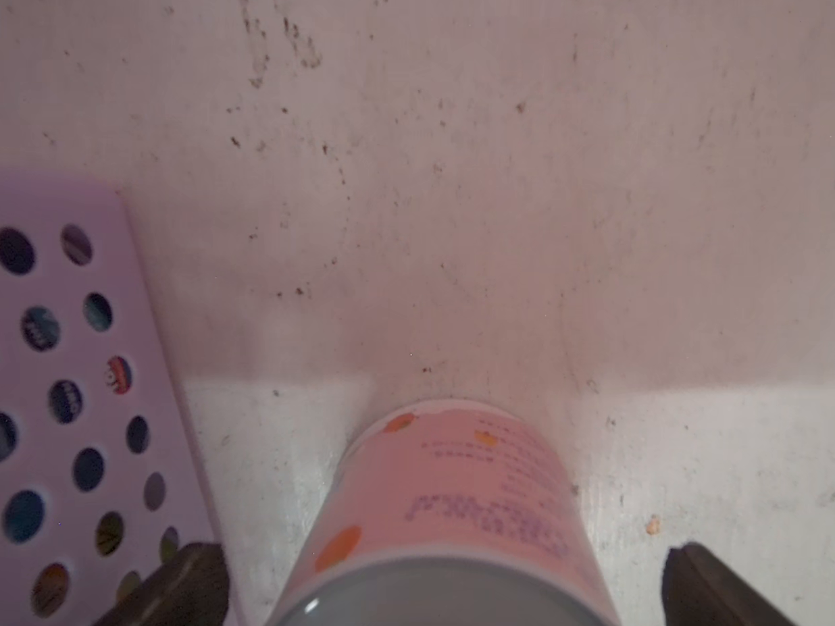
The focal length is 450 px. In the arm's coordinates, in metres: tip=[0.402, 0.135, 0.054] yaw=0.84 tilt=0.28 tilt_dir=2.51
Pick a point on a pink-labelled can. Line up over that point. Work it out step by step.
Pink-labelled can: at (458, 505)
Where the gripper would land: (455, 571)
Gap right in the picture ~ 0.001 m
Gap up in the picture ~ 0.020 m
Picture right, in the arm's axes = (cos(yaw), sin(yaw)) = (cos(0.84), sin(0.84)) = (0.667, 0.745)
Picture up, in the arm's axes = (-sin(yaw), cos(yaw)) = (-0.745, 0.667)
Move = gap right * picture right + gap up * picture up = 0.001 * (0.667, 0.745) + 0.020 * (-0.745, 0.667) = (-0.014, 0.014) m
New position = tip + move = (0.402, 0.135) + (-0.014, 0.014) = (0.388, 0.149) m
Length of the move = sqrt((-0.014)**2 + 0.014**2) = 0.01980 m
Lined up to begin with (within 0.02 m)? 0.01980 < 0.02, so yes
